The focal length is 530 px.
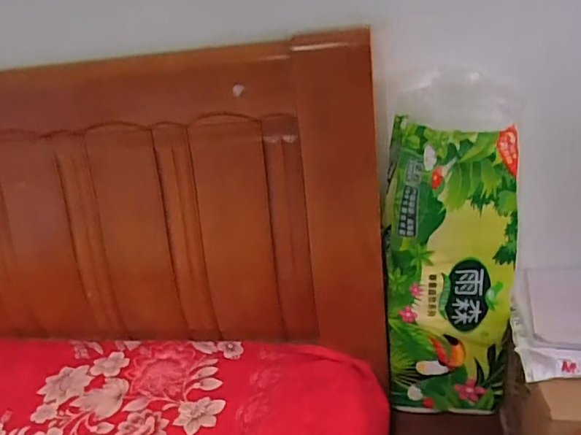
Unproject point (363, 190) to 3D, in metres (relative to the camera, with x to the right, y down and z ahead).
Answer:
(0.122, -0.044, 0.883)

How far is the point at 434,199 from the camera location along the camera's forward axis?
0.778 m

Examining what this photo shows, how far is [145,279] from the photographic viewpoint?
0.962m

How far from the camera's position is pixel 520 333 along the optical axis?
80.4 centimetres

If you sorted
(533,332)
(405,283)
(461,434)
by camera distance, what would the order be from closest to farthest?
(533,332)
(405,283)
(461,434)

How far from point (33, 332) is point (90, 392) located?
7.84 inches

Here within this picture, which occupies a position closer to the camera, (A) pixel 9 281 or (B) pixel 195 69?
(B) pixel 195 69

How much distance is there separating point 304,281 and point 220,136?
0.321m

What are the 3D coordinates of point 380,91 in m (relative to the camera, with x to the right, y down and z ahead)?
(0.137, -0.191, 0.809)

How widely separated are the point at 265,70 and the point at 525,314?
0.558m

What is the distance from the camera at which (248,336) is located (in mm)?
989

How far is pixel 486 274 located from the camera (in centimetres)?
82.9

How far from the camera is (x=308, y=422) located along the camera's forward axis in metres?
0.827

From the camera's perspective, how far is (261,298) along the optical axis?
3.264 feet

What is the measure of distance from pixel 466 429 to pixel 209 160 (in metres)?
0.663

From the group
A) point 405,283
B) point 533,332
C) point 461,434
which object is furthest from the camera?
point 461,434

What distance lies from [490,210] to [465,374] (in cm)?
32.9

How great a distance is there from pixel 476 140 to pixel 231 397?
564mm

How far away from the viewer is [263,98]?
85.4 centimetres

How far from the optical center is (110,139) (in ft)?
2.881

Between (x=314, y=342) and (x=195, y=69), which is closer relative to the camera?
(x=195, y=69)

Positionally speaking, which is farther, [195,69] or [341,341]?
[341,341]

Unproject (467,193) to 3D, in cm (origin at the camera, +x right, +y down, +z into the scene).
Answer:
(25.3, -3.5, 76.3)
